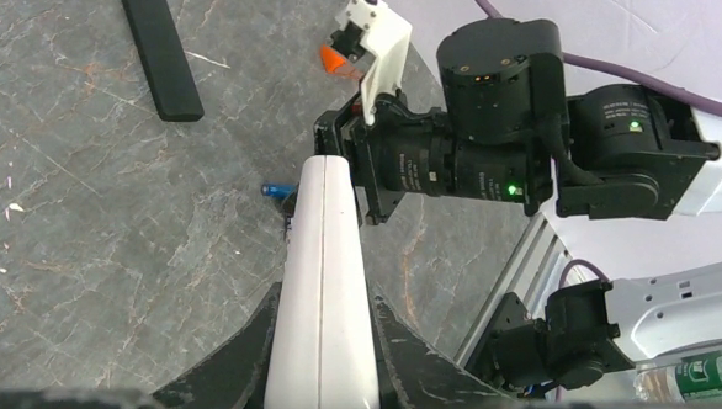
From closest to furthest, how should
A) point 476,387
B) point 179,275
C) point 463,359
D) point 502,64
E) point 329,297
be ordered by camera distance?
point 476,387, point 329,297, point 502,64, point 179,275, point 463,359

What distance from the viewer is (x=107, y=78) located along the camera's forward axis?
1.335ft

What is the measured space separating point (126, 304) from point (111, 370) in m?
0.044

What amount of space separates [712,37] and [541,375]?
1.440 ft

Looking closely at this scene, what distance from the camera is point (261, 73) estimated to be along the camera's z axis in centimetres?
53.0

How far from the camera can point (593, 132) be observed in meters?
0.339

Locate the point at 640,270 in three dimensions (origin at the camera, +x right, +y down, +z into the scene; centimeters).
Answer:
(41.0, 9.8, 79.9)

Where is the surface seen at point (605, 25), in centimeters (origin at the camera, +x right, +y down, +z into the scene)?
(30.4, -22.3, 68.7)

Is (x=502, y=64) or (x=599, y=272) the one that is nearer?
(x=502, y=64)

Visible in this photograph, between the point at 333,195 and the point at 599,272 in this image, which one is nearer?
the point at 333,195

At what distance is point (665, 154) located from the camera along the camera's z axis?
31.8cm

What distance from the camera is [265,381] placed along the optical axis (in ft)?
0.266

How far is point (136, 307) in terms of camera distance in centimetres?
35.0

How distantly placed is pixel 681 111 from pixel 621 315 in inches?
8.43

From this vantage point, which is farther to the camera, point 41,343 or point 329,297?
point 41,343

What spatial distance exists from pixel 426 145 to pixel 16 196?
0.887ft

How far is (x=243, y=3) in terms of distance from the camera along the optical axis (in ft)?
1.822

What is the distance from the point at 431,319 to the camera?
1.825ft

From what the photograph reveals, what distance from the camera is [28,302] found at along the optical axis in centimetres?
30.6

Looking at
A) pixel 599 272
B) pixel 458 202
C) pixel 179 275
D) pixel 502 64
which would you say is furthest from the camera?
pixel 599 272

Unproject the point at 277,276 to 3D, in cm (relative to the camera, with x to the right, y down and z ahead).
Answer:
(-7.0, 6.1, 44.2)

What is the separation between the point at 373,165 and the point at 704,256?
0.599 m

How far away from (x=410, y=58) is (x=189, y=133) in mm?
407
